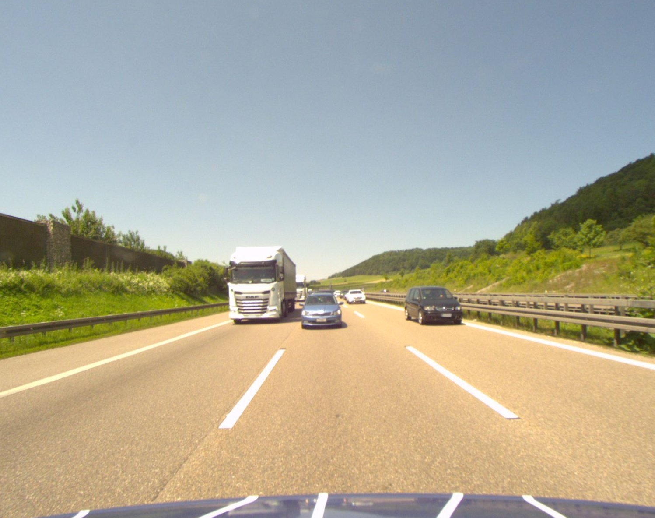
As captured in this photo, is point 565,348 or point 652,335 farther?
point 565,348

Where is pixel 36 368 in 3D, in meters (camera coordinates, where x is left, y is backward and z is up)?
(6.96, -9.25, -2.61)

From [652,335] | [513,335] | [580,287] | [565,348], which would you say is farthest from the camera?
[580,287]

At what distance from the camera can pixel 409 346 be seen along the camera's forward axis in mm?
11104

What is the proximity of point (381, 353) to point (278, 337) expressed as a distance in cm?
522

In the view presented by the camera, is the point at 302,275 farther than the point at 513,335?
Yes

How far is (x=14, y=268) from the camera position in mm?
20445

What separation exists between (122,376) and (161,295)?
82.1ft

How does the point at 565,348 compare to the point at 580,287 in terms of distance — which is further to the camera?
the point at 580,287

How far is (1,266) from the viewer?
1948cm

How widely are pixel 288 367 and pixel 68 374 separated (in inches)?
191

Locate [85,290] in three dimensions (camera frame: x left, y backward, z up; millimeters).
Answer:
(13803, -22414, -1861)

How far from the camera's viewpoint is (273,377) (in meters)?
7.70

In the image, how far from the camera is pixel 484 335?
1329cm

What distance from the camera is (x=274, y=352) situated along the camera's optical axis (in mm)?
10791

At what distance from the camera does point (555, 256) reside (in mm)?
64238

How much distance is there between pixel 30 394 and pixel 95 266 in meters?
24.4

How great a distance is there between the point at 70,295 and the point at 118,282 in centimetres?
578

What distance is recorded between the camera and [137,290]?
2814 cm

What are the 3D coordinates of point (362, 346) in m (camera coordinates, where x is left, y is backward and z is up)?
(-1.01, -11.40, -2.57)

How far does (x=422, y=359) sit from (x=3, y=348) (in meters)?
11.4

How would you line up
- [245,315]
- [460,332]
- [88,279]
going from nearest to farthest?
[460,332]
[245,315]
[88,279]

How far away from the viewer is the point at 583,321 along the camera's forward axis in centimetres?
1086
